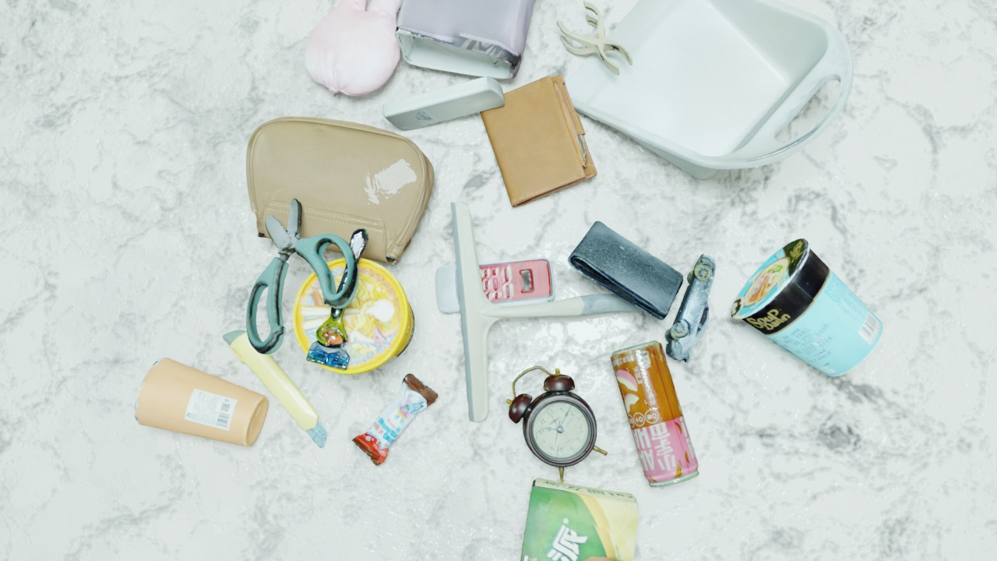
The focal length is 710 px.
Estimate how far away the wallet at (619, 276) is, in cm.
77.9
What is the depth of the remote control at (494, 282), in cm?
81.7
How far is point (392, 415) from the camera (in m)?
0.79
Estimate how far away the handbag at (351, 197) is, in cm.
81.0
